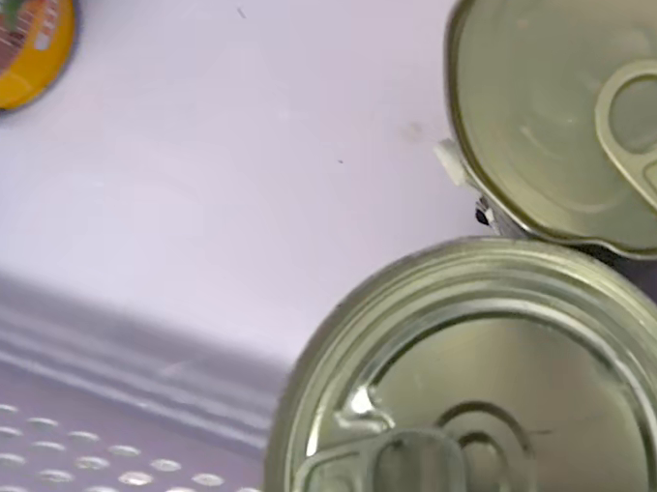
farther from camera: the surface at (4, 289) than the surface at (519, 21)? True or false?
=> true
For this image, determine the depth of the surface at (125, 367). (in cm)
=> Approximately 26.3 cm.
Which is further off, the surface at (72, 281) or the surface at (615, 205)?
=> The farther one is the surface at (72, 281).
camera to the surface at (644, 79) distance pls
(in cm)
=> Approximately 12.1 cm.
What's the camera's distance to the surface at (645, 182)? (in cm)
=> Close to 11.7 cm.
